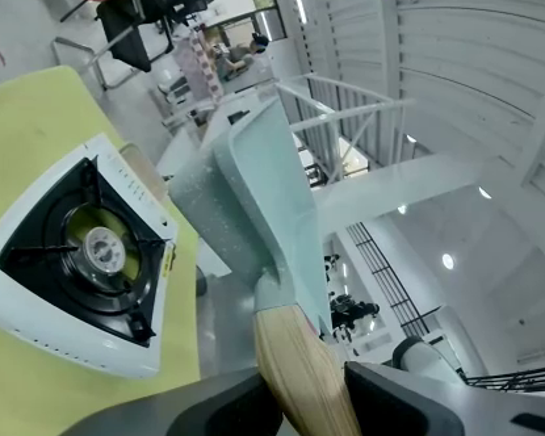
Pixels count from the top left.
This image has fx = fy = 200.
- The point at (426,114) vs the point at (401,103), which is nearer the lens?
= point at (401,103)
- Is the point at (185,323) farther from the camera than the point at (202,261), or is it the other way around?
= point at (202,261)
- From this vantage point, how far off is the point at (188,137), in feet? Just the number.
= 7.9
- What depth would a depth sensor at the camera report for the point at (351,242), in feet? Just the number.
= 22.1
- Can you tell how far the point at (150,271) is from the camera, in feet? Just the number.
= 1.0
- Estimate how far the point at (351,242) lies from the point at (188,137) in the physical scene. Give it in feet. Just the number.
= 19.9
